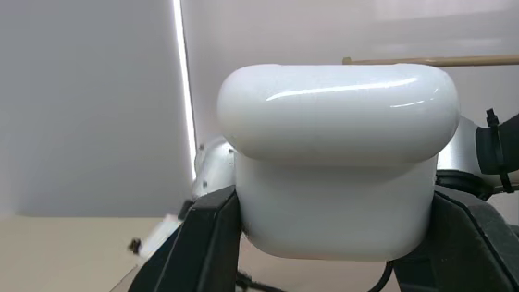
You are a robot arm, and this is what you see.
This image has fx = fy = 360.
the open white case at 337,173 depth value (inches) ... 3.4
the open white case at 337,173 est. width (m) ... 0.048
